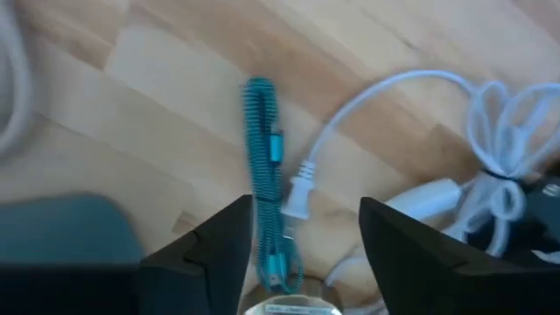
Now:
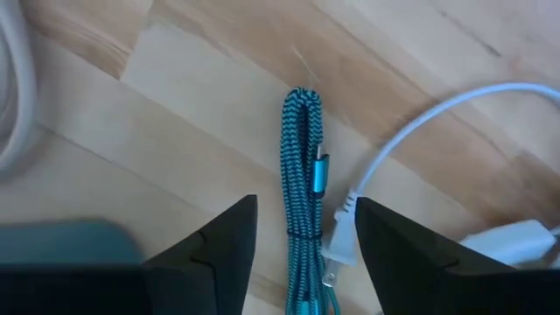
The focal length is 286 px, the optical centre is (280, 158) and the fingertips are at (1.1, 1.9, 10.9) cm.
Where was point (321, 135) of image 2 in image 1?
[276, 114]
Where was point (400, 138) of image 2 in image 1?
[340, 115]
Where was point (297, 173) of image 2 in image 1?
[259, 149]
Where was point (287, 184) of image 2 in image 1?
[252, 159]
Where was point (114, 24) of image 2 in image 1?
[96, 23]
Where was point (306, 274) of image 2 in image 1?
[272, 231]
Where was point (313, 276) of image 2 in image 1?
[278, 233]
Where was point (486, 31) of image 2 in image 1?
[403, 27]
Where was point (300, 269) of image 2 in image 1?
[266, 228]
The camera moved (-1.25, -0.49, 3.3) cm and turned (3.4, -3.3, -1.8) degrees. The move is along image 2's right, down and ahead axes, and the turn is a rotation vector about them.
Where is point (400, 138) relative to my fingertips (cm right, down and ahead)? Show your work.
Same point in image 1: (340, 115)
Lens distortion: small
Corrected for the turn = (340, 115) rotated by (-3.4, 3.3, 1.8) degrees = (358, 134)
Shift in x = 358 - 400 = -42 px
Pixels from centre = 358 - 280 = 78 px
Depth = (focal length · move right - pixels from centre · move ahead) / shift = (286 · (-1.25) - 78 · 3.3) / (-42) = (-357.5 - 257.4) / (-42) = -614.9 / (-42) = 14.6 cm
Right of the camera = (x - centre x) · depth / focal length = (400 - 280) · 14.6 / 286 = 6.1 cm
Down from the camera = (y - centre y) · depth / focal length = (138 - 158) · 14.6 / 286 = -1.0 cm
Offset = (right, down, depth) - fingertips = (6.1, -1.0, 14.6) - (1.1, 1.9, 10.9) = (5.0, -2.9, 3.7) cm
If I closed now, would that point be between the fingertips? no
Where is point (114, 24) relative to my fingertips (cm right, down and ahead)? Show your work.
Same point in image 1: (96, 23)
Lens distortion: small
Corrected for the turn = (96, 23) rotated by (-3.4, 3.3, 1.8) degrees = (127, 42)
Shift in y = 42 - 24 = 18 px
Pixels from centre = 42 - 158 = -116 px
Depth = (focal length · move down - pixels from centre · move ahead) / shift = (286 · (-0.49) - (-116) · 3.3) / 18 = (-140.14 - (-382.8)) / 18 = 242.66 / 18 = 13.5 cm
Right of the camera = (x - centre x) · depth / focal length = (114 - 280) · 13.5 / 286 = -7.8 cm
Down from the camera = (y - centre y) · depth / focal length = (24 - 158) · 13.5 / 286 = -6.3 cm
Offset = (right, down, depth) - fingertips = (-7.8, -6.3, 13.5) - (1.1, 1.9, 10.9) = (-8.9, -8.2, 2.6) cm
If I closed now, would that point be between the fingertips? no
